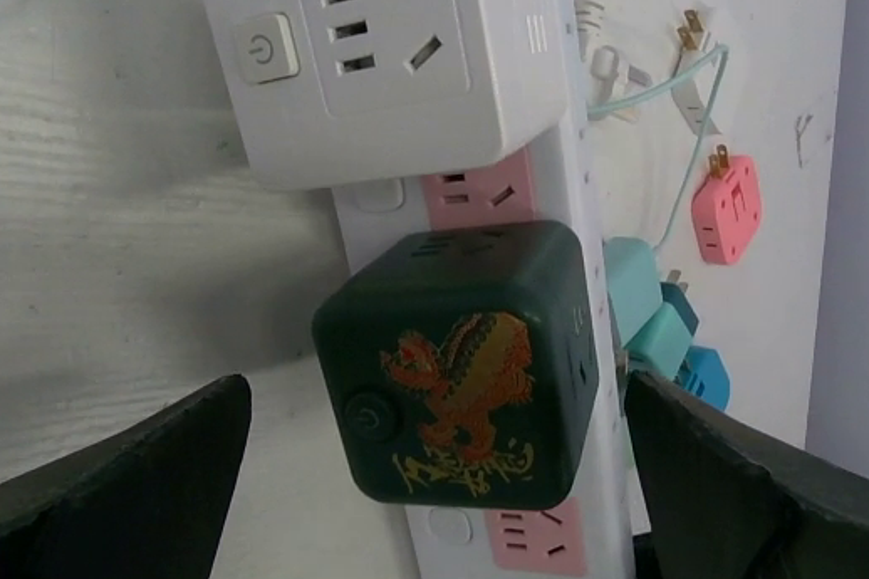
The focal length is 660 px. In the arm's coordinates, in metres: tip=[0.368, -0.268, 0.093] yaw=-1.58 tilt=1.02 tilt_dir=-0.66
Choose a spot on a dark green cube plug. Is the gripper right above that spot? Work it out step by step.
Dark green cube plug: at (455, 348)
Going straight down, the gripper lands at: (439, 381)
Gap right in the picture ~ -0.006 m (measured parallel to the ground, though from here the point appears right of the landing spot)
Gap up in the picture ~ 0.010 m
Picture right, in the arm's axes = (cos(yaw), sin(yaw)) = (cos(-1.58), sin(-1.58)) = (-0.009, -1.000)
Picture up, in the arm's axes = (-sin(yaw), cos(yaw)) = (1.000, -0.009)
Move = gap right * picture right + gap up * picture up = -0.006 * (-0.009, -1.000) + 0.010 * (1.000, -0.009) = (0.010, 0.006) m
New position = tip + move = (0.368, -0.268) + (0.010, 0.006) = (0.378, -0.262) m
Length of the move = sqrt(0.010**2 + 0.006**2) = 0.012 m
Lined up (within 0.02 m)? 0.012 < 0.02, so yes
